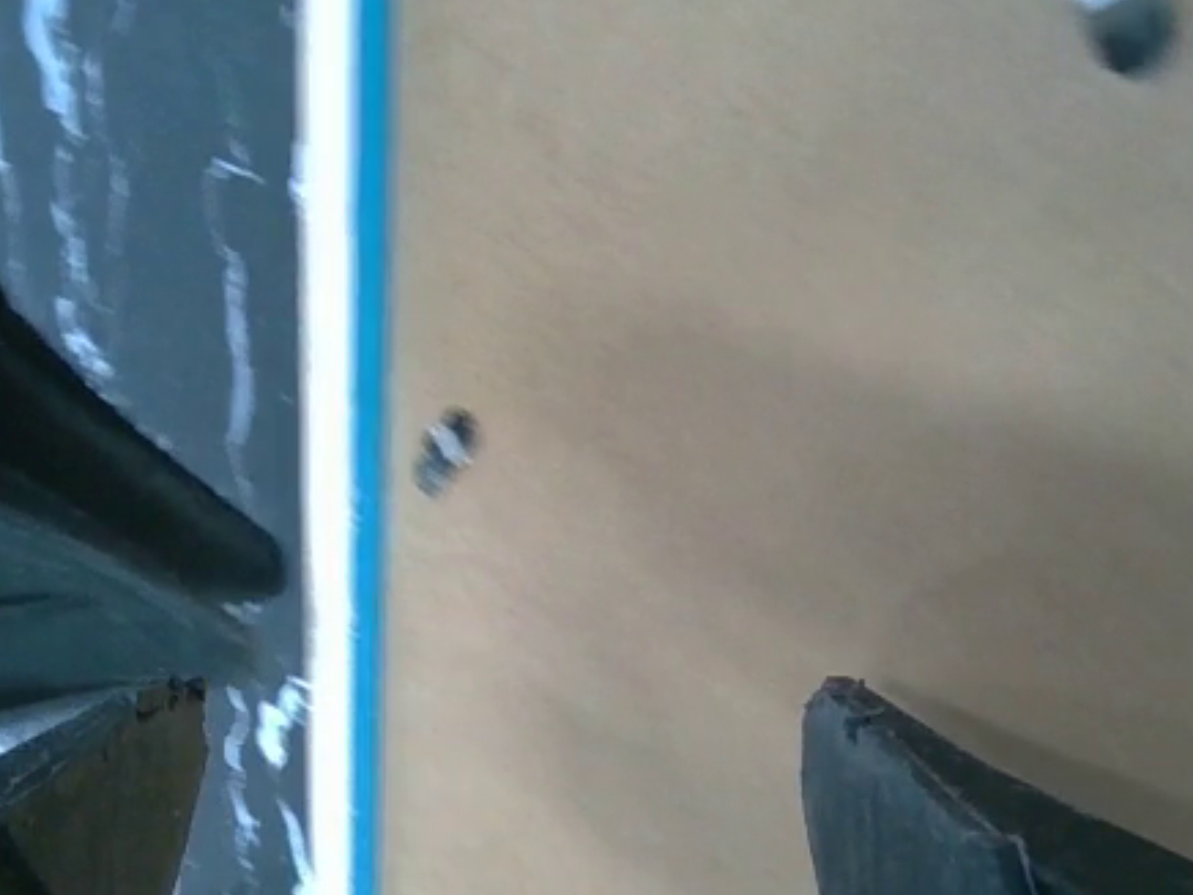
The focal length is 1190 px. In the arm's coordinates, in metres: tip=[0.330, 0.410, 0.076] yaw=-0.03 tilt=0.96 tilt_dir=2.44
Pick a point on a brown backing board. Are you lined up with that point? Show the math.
Brown backing board: pixel (1112, 409)
Going straight down, the gripper lands at: (727, 609)
Gap right in the picture ≈ 0.053 m
Gap up in the picture ≈ 0.039 m
Picture right, in the arm's axes = (cos(yaw), sin(yaw)) = (cos(-0.03), sin(-0.03)) = (1.000, -0.030)
Picture up, in the arm's axes = (-sin(yaw), cos(yaw)) = (0.030, 1.000)
Move = gap right × picture right + gap up × picture up = 0.053 × (1.000, -0.030) + 0.039 × (0.030, 1.000) = (0.054, 0.037) m
Goal = tip + move = (0.330, 0.410) + (0.054, 0.037) = (0.384, 0.447) m
Distance to move = √(0.054² + 0.037²) = 0.065 m
Lined up (within 0.02 m)? 0.065 ≥ 0.02, so no
